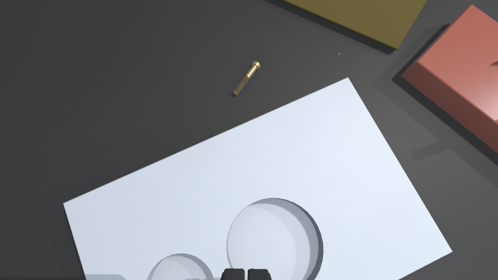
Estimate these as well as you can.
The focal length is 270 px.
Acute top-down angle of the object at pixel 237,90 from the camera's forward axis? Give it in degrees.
roughly 34°
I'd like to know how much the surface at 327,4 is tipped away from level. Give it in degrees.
roughly 33°
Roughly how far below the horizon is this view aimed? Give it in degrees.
roughly 75°
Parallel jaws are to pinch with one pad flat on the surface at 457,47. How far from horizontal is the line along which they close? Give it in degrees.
roughly 90°
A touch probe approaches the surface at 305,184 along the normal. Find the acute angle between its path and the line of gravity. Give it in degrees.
roughly 0°
